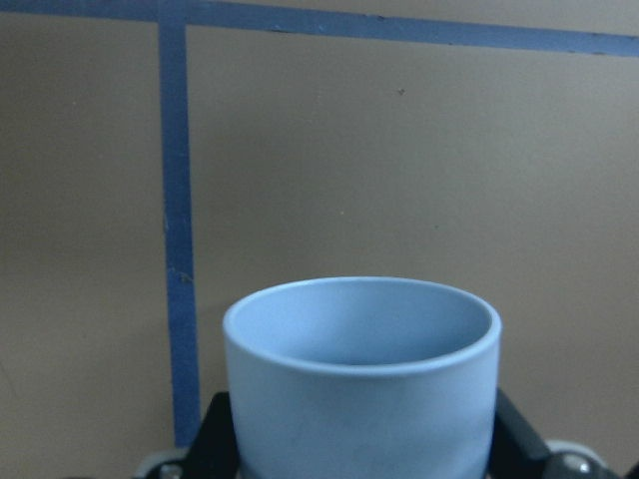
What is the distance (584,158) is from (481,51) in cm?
7.1

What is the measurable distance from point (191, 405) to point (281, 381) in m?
0.090

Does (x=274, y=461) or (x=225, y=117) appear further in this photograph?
(x=225, y=117)

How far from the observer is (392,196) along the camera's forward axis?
19.8cm

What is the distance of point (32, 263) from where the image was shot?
0.550 ft

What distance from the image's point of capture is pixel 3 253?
0.543ft

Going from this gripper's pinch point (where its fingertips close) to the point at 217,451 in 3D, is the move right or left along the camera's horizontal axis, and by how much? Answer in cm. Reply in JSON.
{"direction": "left", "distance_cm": 3.7}

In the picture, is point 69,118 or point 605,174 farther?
point 605,174

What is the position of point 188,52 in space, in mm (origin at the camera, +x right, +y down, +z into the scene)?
(-51, -73, 179)

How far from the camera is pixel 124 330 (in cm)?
17.5

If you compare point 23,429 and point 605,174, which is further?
point 605,174

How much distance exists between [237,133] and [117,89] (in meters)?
0.047

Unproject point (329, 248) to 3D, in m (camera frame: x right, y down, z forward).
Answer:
(0.004, 0.003, 0.192)

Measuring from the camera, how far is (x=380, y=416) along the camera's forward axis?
0.329ft

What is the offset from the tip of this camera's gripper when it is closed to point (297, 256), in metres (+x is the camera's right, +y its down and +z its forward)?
(-0.022, -0.051, 0.029)

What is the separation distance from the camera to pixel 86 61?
0.171m

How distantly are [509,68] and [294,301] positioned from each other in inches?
5.65

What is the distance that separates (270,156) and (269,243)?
3.5 centimetres

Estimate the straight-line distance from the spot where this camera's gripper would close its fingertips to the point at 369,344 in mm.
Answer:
22

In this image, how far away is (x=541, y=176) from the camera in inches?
8.43

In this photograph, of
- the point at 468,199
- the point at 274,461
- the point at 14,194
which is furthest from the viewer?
the point at 468,199

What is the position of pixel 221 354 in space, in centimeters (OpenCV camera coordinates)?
(-3.9, 4.5, 18.2)

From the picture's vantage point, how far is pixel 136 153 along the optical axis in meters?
0.175

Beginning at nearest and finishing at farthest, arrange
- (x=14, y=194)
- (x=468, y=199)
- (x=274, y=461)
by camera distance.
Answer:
(x=274, y=461)
(x=14, y=194)
(x=468, y=199)

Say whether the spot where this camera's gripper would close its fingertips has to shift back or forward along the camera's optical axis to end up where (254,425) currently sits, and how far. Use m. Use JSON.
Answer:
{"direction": "back", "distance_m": 0.047}

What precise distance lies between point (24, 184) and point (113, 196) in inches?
1.19

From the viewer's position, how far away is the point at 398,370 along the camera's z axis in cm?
10.2
